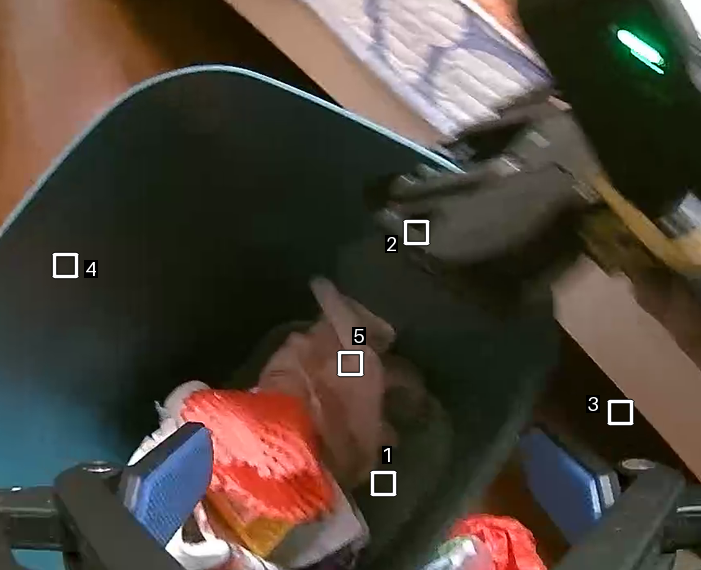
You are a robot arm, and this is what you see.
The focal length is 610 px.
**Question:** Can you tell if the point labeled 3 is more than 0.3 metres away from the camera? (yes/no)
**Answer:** Yes

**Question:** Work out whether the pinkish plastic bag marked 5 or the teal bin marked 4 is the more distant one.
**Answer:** pinkish plastic bag

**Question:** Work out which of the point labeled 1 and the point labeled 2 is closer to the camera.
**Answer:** point labeled 2

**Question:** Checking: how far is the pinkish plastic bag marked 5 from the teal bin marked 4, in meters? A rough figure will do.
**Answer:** 0.19

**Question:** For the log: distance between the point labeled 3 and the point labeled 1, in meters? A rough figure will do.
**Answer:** 0.32

